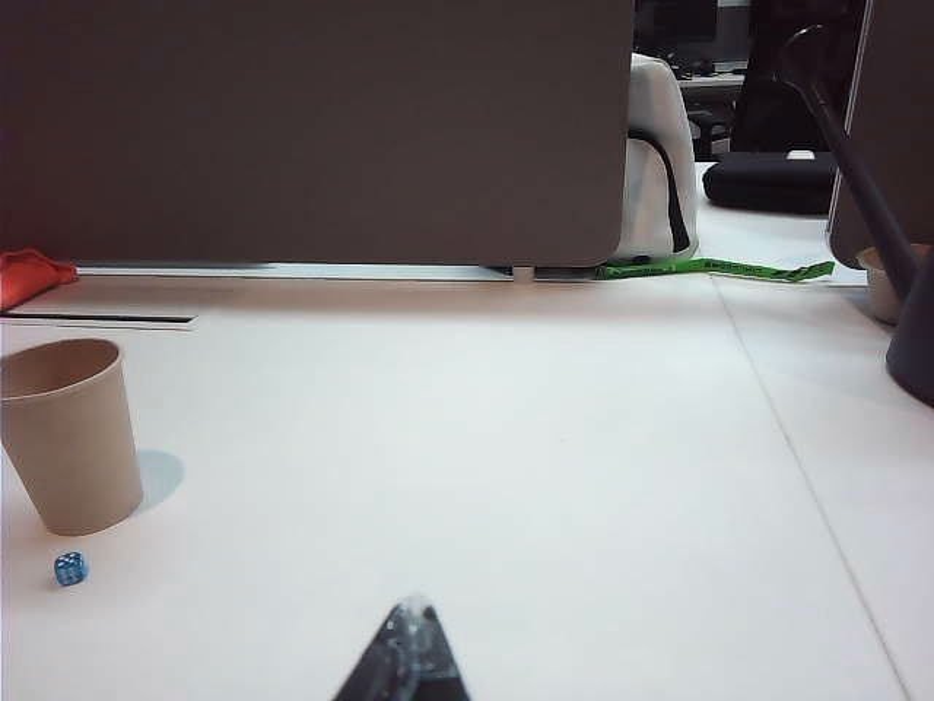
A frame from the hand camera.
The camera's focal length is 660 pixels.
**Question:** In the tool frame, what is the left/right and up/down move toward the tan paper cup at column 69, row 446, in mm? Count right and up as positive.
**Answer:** -206, -142

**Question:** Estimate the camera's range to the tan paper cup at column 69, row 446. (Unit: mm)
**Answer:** 346

